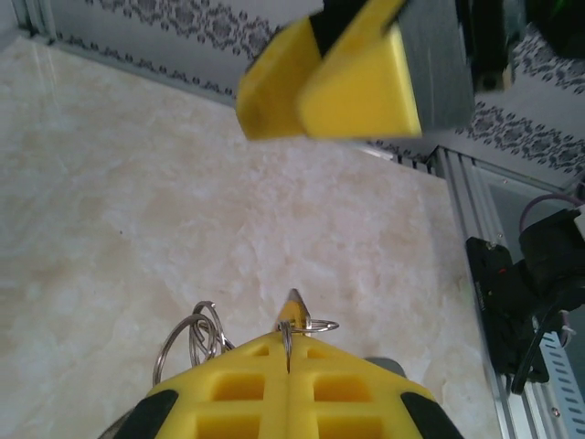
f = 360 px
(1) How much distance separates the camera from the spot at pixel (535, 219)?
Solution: 24.7 in
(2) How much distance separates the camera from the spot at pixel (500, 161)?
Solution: 27.0 in
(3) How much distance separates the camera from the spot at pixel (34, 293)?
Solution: 12.9 in
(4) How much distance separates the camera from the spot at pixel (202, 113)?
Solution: 21.3 in
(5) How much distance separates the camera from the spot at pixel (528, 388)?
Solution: 16.5 in
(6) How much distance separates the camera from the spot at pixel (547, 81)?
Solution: 22.2 in
